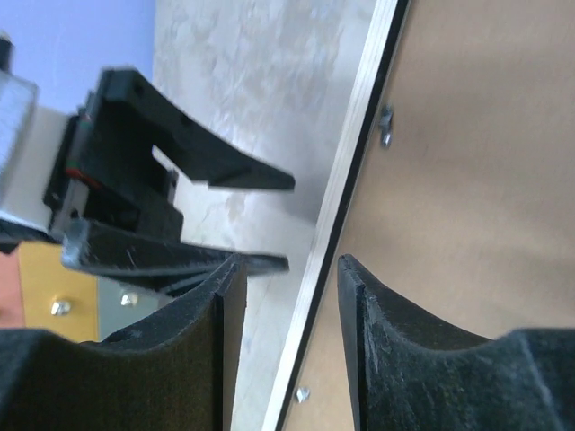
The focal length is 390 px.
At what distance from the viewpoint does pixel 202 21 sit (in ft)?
1.36

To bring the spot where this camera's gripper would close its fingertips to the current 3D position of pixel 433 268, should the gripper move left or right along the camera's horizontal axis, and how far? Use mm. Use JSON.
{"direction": "right", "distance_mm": 75}

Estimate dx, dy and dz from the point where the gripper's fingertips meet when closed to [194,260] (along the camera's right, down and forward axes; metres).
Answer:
(-0.051, 0.007, 0.061)

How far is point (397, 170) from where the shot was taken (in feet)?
0.71

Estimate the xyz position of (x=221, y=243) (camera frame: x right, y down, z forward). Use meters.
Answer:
(-0.069, 0.030, 0.410)

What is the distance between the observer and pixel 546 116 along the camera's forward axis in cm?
15.4

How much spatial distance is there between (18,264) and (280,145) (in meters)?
0.34

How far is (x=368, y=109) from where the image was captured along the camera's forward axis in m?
0.21

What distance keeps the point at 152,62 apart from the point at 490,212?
551mm

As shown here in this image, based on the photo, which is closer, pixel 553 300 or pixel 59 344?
pixel 59 344

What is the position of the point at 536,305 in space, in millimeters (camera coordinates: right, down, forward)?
(106, 38, 161)

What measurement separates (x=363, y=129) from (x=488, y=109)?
0.215 feet

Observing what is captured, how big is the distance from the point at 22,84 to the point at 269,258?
14.5 cm

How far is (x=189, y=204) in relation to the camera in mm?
480

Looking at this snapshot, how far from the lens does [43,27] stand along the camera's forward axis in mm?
507

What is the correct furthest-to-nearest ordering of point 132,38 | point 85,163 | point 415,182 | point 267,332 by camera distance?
point 132,38 → point 267,332 → point 415,182 → point 85,163

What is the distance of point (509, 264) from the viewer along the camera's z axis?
17.0 cm

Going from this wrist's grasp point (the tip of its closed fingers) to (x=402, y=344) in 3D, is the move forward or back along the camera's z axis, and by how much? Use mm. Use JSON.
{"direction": "back", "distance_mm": 85}

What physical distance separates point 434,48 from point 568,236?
108 millimetres

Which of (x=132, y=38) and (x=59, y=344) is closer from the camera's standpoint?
(x=59, y=344)

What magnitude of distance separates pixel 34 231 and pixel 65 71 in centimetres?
41.8

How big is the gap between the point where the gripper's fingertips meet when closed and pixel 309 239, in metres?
0.14

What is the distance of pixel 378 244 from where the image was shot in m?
0.23

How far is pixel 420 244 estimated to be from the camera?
0.680ft

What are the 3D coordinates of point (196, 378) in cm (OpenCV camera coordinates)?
(-1.7, 3.0, 7.2)

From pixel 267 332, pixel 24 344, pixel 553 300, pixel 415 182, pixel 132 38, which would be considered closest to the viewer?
pixel 24 344

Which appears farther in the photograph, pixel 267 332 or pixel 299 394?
pixel 267 332
